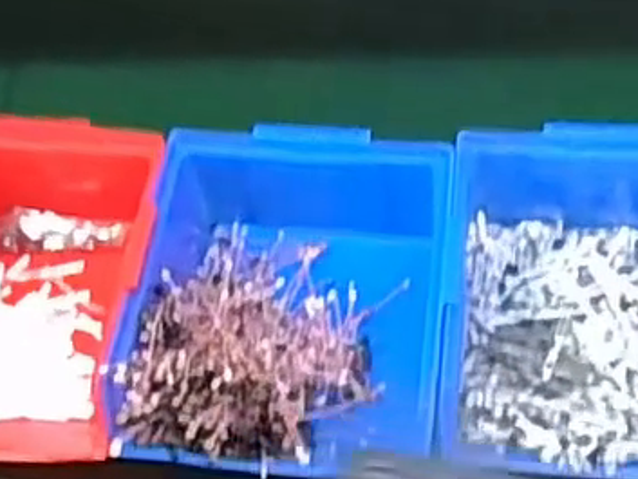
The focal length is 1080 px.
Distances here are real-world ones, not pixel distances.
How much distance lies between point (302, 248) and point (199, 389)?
0.11m

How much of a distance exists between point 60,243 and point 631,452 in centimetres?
26.3

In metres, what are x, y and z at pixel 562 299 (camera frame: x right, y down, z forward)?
(0.101, 0.025, 0.442)

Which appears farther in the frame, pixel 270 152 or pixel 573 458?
pixel 270 152

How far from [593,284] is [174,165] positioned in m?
0.18

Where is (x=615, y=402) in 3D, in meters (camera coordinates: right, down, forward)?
(0.115, 0.063, 0.413)

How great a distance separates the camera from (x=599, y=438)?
0.40 m

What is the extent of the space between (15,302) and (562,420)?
245mm

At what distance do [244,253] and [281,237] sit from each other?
0.062 ft

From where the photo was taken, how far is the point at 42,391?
0.46 m

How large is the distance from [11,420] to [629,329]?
0.26 m

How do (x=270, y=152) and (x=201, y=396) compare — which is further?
(x=270, y=152)

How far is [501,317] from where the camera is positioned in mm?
439

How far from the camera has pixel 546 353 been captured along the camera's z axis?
0.43 metres

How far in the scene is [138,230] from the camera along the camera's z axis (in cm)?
43.4

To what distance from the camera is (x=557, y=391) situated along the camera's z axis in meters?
0.42

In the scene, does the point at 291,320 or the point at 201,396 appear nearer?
the point at 201,396

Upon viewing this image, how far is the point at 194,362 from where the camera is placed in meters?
0.41

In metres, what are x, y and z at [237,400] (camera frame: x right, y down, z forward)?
(-0.031, 0.061, 0.407)

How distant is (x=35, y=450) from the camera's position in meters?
0.44

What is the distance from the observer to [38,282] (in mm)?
491
